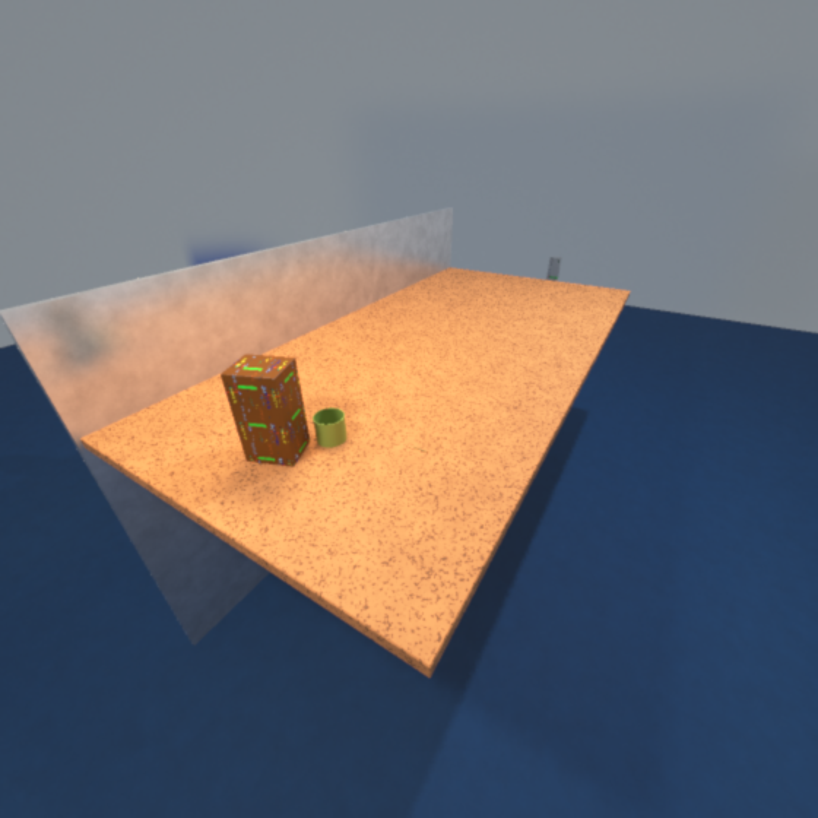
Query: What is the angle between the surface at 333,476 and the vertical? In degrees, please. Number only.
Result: 90
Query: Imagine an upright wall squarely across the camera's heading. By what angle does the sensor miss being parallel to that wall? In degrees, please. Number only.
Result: 33
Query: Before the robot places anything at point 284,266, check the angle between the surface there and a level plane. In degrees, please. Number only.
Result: 90
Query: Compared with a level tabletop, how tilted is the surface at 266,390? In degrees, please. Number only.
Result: 90
